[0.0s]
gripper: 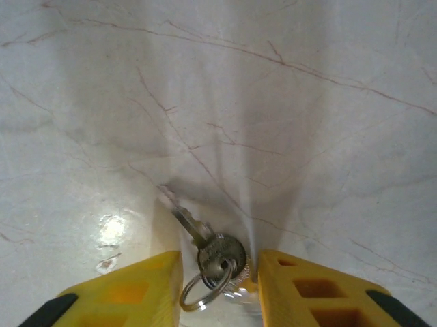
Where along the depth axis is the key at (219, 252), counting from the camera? approx. 91 mm
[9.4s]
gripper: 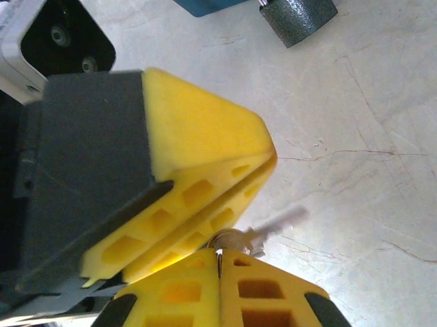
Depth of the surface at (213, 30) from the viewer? approx. 199 mm
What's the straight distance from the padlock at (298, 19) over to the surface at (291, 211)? approx. 109 mm
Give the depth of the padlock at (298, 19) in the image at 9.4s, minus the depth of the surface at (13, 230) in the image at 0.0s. 48 mm
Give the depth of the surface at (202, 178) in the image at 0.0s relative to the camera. approx. 90 mm
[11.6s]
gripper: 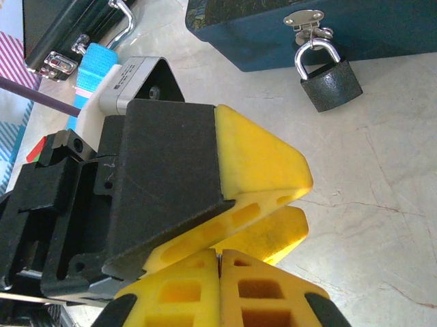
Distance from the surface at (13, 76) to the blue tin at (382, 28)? approx. 672 mm
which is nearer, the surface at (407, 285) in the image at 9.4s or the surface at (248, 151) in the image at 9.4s the surface at (248, 151) in the image at 9.4s
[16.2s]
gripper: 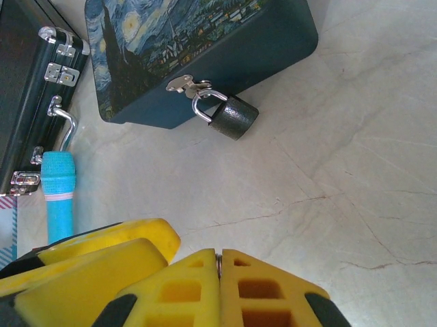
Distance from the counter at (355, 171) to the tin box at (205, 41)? approx. 127 mm
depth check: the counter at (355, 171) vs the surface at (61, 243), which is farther the counter at (355, 171)
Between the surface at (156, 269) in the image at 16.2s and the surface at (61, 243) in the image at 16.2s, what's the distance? approx. 72 mm
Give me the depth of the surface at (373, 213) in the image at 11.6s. approx. 172 mm
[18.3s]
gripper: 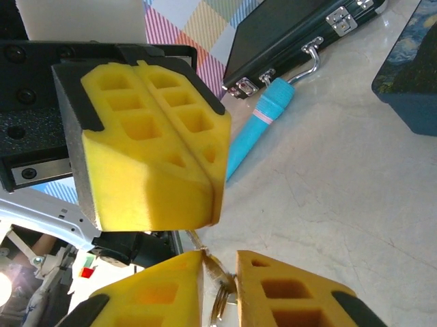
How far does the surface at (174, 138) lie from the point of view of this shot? approx. 78 mm
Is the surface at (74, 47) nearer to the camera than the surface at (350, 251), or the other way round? the surface at (74, 47)
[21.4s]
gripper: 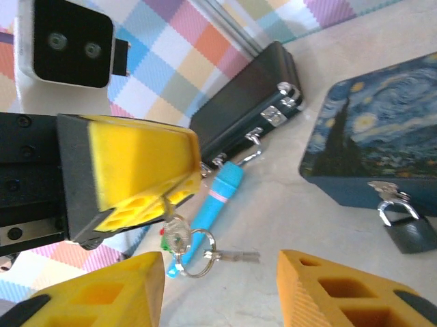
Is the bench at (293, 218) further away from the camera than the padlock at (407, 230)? yes
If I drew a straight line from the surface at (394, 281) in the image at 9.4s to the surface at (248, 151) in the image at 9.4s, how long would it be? approx. 118 mm
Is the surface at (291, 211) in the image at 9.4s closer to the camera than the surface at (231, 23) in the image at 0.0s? no
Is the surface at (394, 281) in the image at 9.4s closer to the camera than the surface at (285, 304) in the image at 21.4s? no
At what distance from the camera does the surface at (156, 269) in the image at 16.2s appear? approx. 88 mm
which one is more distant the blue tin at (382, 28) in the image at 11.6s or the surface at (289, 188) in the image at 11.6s the blue tin at (382, 28) in the image at 11.6s
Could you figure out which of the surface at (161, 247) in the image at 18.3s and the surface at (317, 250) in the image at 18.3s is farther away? the surface at (161, 247) in the image at 18.3s
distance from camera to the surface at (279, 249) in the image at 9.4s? approx. 165 mm
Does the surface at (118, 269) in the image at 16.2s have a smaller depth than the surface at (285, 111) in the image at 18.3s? yes
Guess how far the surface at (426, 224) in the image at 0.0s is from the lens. approx. 89 mm
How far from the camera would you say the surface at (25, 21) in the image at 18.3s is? approx. 137 mm
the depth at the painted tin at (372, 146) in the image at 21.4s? approx. 232 mm
